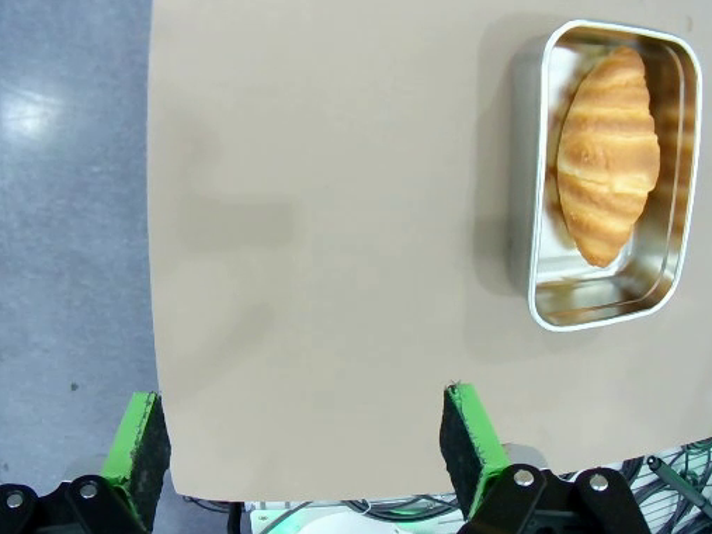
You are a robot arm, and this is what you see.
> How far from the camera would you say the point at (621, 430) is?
17.3 in
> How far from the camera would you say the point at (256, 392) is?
14.0 in
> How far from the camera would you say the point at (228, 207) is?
12.0 in
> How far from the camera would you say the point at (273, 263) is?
12.7 in
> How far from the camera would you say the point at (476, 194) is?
12.9 in
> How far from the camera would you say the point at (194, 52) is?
10.5 in
